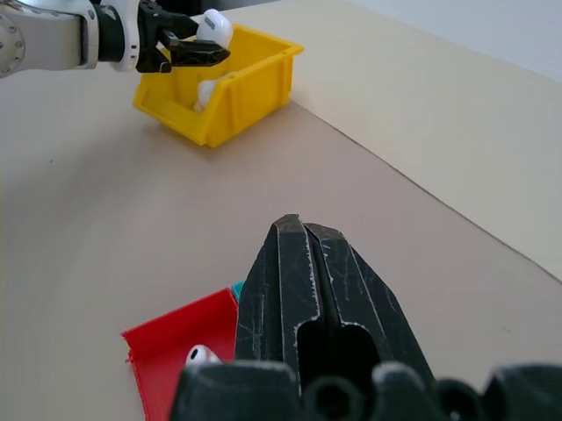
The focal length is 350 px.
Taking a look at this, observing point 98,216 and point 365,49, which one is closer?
point 98,216

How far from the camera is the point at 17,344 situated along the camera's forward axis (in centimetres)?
23.9

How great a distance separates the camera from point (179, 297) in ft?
0.876

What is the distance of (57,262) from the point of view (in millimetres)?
289

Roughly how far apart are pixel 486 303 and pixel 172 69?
0.412 meters

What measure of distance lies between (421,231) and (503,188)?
0.132 meters

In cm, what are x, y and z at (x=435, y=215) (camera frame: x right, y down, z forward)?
(16.0, 0.6, 34.8)

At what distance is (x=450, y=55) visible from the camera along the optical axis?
0.645 m

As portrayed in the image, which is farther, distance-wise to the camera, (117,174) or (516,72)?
(516,72)

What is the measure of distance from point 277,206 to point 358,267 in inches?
10.91

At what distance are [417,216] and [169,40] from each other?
1.021 ft

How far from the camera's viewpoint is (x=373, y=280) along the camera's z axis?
0.221 ft

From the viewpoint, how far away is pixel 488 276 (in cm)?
29.6

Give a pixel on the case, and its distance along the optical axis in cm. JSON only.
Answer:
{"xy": [214, 26], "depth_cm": 39.4}

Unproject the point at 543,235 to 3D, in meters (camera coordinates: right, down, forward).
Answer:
(0.258, 0.026, 0.332)

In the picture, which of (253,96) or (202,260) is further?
(253,96)

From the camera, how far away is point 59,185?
35.8 cm

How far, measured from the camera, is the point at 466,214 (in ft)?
1.145
